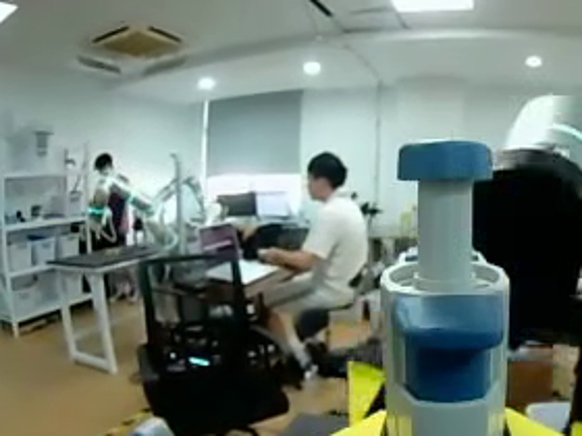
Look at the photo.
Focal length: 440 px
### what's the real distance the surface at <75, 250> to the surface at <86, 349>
They're about 1600 millimeters apart.

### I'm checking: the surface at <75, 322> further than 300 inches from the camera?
No

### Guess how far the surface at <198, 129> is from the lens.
Roughly 6769 millimeters.

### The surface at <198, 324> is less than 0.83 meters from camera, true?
No

